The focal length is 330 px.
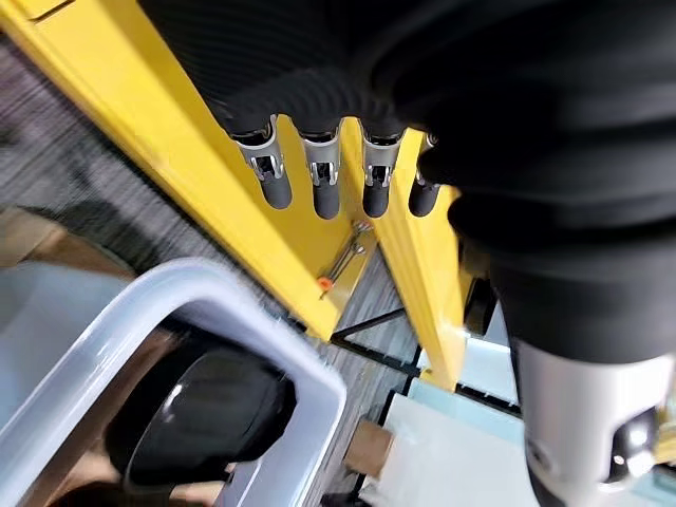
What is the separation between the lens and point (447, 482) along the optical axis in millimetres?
1630

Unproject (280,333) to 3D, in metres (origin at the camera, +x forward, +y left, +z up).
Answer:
(0.326, 0.064, -0.060)

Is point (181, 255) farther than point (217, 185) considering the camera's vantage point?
Yes

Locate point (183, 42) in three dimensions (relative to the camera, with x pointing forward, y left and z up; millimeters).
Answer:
(68, 33, 47)

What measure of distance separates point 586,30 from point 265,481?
0.572 m

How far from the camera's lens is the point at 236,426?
1.266 feet

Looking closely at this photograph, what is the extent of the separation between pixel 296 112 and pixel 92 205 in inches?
24.73

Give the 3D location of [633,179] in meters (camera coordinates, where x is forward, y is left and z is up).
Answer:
(0.046, -0.040, 0.013)

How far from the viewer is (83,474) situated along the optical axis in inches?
9.64

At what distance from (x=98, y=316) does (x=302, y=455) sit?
0.395m

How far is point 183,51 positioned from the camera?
7.0cm

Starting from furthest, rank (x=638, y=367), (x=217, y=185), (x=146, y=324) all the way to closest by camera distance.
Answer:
(x=217, y=185), (x=146, y=324), (x=638, y=367)

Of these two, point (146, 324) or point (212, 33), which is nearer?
point (212, 33)

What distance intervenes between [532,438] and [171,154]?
20.11 inches

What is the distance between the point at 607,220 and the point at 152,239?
0.737m

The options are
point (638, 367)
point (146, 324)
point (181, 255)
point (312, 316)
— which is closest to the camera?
point (638, 367)

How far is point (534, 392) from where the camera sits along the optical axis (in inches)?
2.98

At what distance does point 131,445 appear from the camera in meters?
0.242

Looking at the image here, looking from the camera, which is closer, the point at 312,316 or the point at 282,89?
the point at 282,89

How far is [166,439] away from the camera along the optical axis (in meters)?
0.298

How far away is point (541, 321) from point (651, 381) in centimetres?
2.3

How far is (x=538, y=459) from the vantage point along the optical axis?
8.4cm

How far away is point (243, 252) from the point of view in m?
0.614
